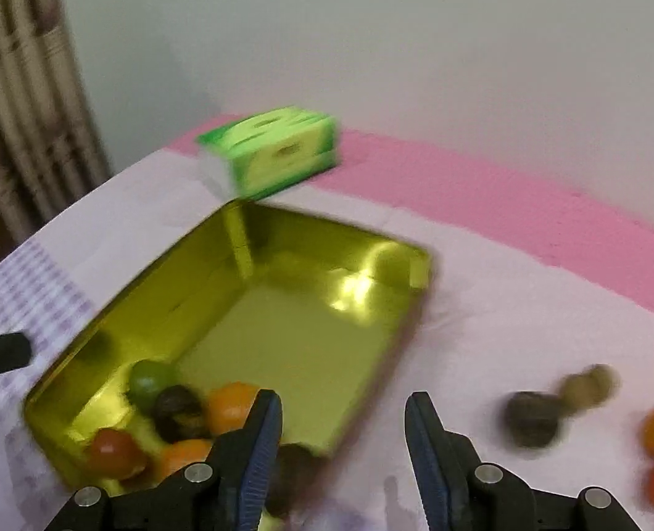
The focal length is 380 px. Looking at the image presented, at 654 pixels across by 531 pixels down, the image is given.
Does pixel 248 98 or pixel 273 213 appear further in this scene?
pixel 248 98

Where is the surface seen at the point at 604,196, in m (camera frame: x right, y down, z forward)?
(0.314, -0.087, 0.345)

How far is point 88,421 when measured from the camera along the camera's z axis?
0.688 ft

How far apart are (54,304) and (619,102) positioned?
60.0 cm

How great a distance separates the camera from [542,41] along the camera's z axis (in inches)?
11.74

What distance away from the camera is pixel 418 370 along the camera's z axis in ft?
0.752

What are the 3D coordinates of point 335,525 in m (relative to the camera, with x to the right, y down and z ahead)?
(0.003, 0.131, 0.161)

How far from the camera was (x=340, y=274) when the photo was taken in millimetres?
296

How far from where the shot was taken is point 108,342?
22.8 centimetres

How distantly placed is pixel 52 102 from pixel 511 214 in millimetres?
1218

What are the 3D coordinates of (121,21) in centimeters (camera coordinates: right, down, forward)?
(-46.8, -56.8, 64.6)

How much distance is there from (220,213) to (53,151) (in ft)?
3.340

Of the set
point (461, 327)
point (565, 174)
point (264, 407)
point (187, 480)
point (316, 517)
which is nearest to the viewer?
point (187, 480)

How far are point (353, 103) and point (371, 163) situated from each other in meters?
0.115

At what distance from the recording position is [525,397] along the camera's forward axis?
18.0 cm

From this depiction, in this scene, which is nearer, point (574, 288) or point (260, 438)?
point (260, 438)

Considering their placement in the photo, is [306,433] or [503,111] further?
[503,111]

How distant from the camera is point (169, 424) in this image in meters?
0.180

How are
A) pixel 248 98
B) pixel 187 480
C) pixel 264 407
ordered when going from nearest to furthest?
pixel 187 480, pixel 264 407, pixel 248 98

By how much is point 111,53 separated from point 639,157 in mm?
1069

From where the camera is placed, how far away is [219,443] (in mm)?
85

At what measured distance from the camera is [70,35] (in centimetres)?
79.4

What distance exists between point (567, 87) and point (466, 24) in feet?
0.421
